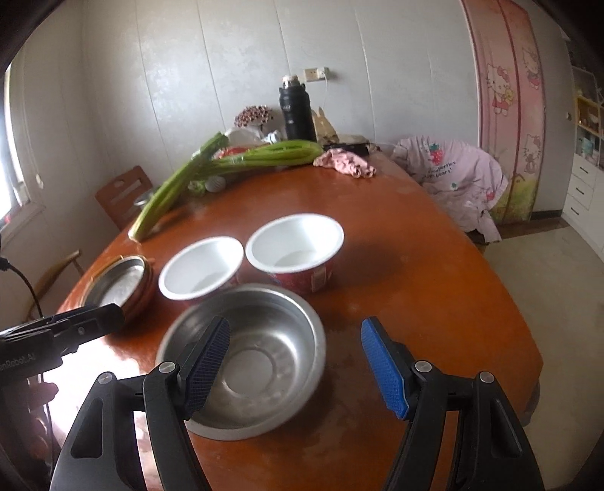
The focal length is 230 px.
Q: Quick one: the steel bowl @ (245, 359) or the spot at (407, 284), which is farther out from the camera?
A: the spot at (407, 284)
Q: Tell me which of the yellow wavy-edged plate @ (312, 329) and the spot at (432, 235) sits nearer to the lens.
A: I can't tell, because I don't see any yellow wavy-edged plate.
